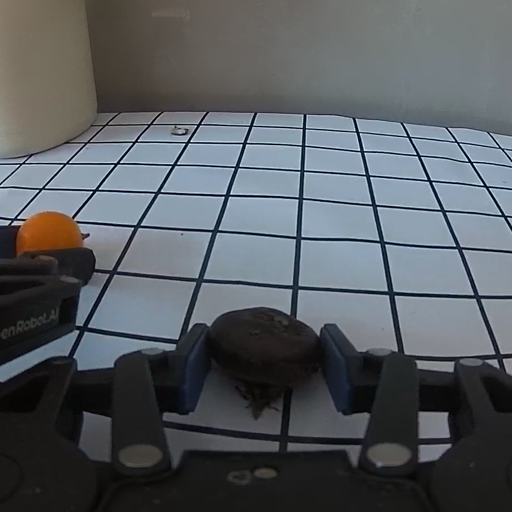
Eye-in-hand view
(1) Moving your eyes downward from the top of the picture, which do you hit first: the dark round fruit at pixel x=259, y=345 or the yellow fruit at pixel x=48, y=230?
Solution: the yellow fruit
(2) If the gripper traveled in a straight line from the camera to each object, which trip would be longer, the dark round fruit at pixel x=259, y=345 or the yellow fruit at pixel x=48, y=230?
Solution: the yellow fruit
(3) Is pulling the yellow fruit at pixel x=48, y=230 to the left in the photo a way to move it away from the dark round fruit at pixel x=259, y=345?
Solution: yes
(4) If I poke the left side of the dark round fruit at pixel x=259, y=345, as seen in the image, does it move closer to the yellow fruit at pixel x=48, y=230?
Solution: no
